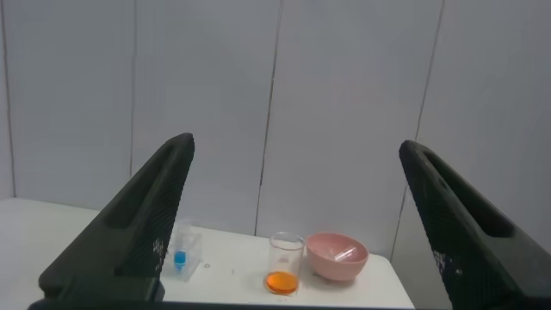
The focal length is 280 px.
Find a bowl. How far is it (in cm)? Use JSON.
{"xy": [325, 244], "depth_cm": 73.0}
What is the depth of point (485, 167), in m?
0.729
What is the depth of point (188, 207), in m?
0.840
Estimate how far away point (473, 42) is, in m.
0.680
